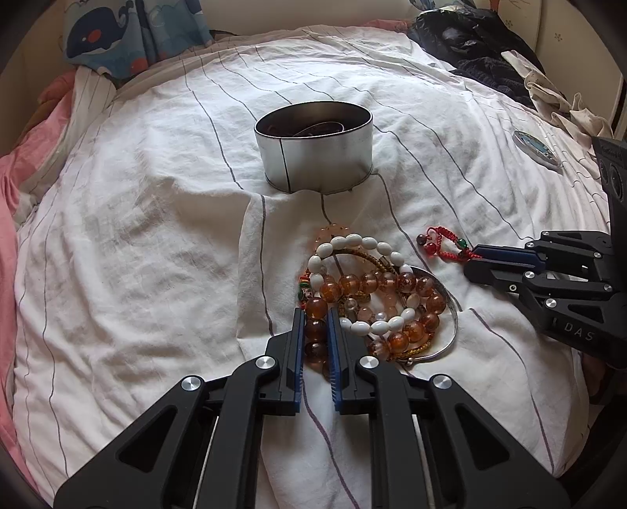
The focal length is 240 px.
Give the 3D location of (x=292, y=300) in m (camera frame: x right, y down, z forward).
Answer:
(-0.011, 0.025, 0.131)

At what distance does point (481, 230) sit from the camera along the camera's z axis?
6.41 inches

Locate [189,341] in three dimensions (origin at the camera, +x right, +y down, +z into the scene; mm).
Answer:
(-66, 46, 112)

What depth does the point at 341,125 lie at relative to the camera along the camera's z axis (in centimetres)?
20.4

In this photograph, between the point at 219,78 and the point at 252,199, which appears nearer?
the point at 252,199

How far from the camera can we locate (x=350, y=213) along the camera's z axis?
0.542 ft

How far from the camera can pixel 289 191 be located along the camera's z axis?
7.38 inches

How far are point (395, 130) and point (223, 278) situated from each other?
213 millimetres

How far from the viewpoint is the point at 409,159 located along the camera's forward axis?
195mm

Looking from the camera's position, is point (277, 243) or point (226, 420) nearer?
point (226, 420)

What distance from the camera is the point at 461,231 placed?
16.2 cm

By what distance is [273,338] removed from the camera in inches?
3.88

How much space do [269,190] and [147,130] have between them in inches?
10.14

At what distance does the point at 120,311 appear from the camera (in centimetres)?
11.5

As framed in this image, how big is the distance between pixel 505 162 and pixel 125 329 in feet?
1.30

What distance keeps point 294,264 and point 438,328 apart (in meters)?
0.09

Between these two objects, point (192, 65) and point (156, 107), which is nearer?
point (156, 107)
